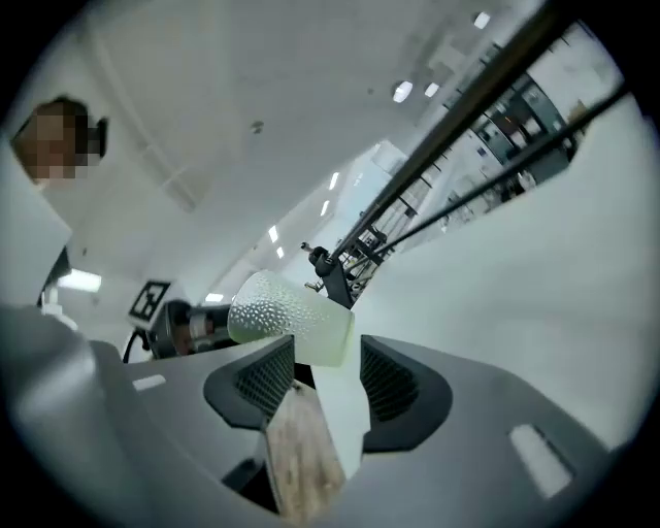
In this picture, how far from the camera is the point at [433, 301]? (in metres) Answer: 0.29 metres
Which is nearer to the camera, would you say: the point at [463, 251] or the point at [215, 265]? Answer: The point at [463, 251]
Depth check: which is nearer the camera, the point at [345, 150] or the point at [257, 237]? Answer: The point at [257, 237]
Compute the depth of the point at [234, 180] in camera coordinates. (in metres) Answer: 2.22 metres
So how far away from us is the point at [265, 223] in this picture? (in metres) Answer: 2.46 metres
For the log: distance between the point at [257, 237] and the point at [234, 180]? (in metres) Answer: 1.07 metres
